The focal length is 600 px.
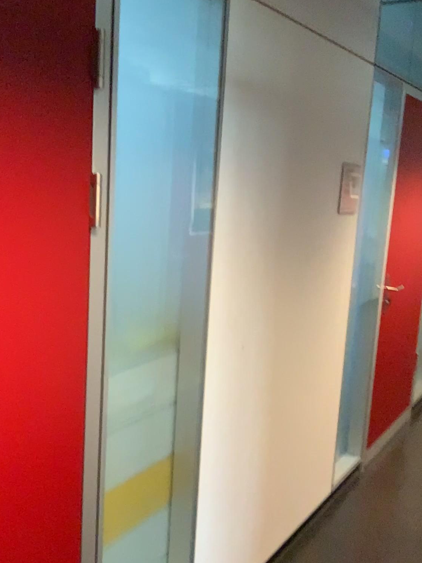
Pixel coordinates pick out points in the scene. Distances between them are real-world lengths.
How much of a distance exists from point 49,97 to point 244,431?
1.44m

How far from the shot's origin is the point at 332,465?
3229mm

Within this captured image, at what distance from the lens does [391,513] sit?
9.98 feet

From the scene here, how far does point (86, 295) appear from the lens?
1.40 m

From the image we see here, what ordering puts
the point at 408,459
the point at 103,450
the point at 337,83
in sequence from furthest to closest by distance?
the point at 408,459 → the point at 337,83 → the point at 103,450

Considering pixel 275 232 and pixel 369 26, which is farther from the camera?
pixel 369 26

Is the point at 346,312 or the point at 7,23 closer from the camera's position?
the point at 7,23

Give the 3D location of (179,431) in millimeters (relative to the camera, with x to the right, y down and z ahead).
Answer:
(-103, 488, 1972)

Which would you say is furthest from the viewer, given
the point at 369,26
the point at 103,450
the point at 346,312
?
the point at 346,312

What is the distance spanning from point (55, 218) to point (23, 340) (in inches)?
10.5

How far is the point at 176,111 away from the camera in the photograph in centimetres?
181

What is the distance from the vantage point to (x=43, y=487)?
1.37m

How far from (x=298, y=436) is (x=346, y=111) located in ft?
4.70

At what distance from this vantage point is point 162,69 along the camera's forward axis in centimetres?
175

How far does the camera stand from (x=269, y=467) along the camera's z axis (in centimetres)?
247

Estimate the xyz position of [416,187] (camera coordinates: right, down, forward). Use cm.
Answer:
(129, -59, 380)

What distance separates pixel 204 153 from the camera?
5.78 ft

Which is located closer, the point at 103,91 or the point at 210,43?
the point at 103,91

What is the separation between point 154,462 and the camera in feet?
6.38

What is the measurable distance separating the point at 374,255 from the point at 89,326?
7.24 feet

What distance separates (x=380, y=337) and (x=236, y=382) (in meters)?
1.71

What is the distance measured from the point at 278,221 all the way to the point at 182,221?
458 millimetres

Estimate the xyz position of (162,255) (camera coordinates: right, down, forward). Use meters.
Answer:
(-0.15, -0.08, 1.88)
